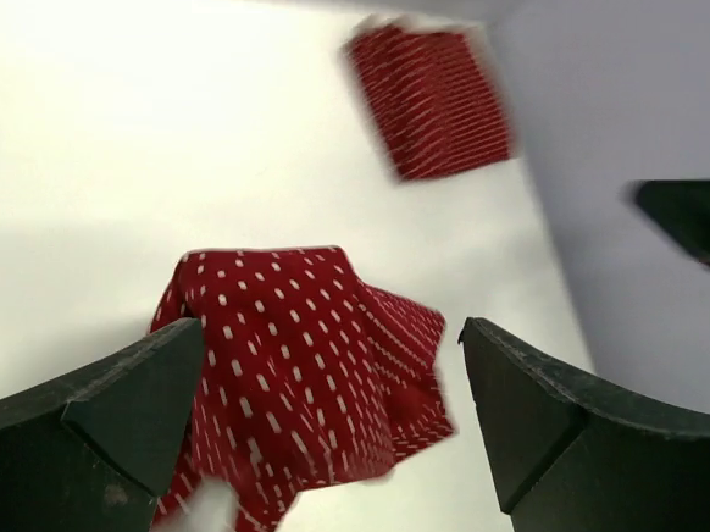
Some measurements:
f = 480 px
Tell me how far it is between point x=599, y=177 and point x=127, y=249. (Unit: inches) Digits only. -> 26
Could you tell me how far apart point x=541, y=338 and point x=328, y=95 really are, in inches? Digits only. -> 18
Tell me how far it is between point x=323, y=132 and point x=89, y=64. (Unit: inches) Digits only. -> 10
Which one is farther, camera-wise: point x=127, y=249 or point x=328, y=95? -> point x=328, y=95
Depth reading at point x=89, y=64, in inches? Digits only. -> 17
